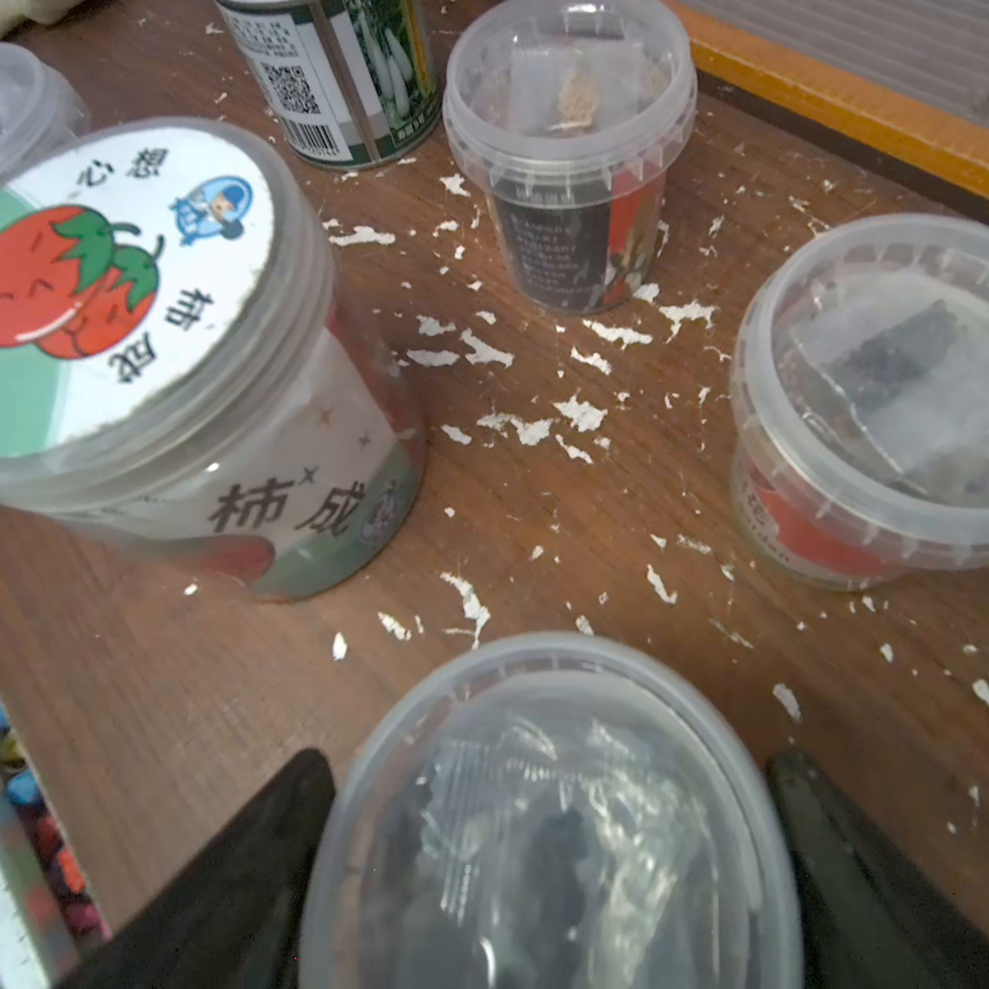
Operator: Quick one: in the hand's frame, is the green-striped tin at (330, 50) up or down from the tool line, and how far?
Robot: The up/down move of the end effector in its own frame that lines it up with the green-striped tin at (330, 50) is 116 mm up.
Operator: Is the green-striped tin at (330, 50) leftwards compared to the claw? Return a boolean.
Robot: true
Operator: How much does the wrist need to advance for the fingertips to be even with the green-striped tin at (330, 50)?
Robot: The green-striped tin at (330, 50) lies ahead of the gripper tips, along the gripper axis, by 181 mm.
